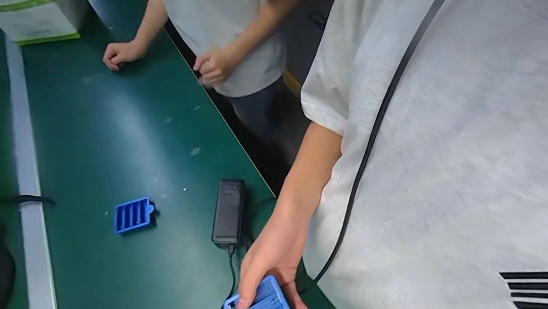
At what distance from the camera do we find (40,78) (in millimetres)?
728

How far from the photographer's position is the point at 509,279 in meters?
0.17

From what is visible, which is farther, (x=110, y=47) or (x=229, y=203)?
(x=110, y=47)

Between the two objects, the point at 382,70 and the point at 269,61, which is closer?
the point at 382,70

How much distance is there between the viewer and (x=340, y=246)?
1.071ft

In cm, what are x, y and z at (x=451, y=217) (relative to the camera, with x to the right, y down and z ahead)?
(12.6, 4.5, 18.2)

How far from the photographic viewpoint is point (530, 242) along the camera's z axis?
0.15 metres

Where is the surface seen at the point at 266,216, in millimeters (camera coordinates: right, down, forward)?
(-16, 131, 547)

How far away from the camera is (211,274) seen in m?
0.49

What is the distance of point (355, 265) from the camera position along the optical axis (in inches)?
11.78

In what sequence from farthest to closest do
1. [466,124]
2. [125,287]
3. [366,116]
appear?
[125,287], [366,116], [466,124]

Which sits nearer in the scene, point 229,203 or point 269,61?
point 229,203

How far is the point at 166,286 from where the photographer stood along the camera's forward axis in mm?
479

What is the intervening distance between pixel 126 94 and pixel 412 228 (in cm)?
88.6

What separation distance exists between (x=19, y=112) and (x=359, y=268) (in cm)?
133.2

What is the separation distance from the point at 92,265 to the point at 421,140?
59.4 cm

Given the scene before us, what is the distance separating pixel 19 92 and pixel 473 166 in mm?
1353

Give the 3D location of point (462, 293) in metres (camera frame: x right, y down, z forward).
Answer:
(0.136, 0.101, 0.186)

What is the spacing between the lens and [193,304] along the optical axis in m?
0.47

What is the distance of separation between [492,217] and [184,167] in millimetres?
568

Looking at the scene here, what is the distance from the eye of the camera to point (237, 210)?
1.642ft

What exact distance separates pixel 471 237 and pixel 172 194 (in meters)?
0.54

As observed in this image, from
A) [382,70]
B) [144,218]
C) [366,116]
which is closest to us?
[382,70]
